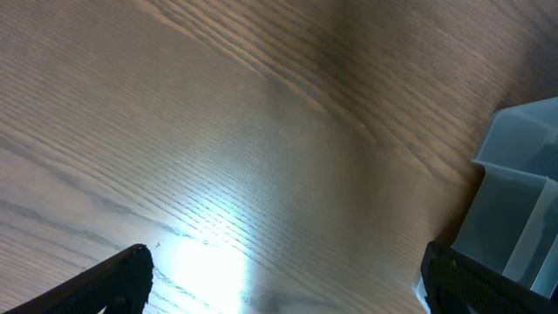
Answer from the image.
Operator: Depth estimate for the container, please. Reply in plain English.
Robot: The distance between the lens and the container is 10.2 inches.
